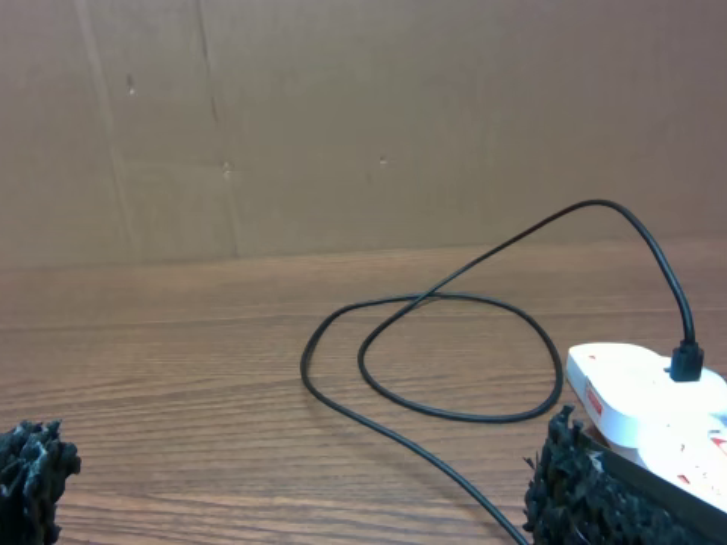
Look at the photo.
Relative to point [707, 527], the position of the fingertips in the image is higher.
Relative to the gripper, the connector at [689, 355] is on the right.
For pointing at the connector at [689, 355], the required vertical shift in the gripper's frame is down.
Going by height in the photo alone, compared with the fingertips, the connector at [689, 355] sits higher.
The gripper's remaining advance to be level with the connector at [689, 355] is 15.7 centimeters.
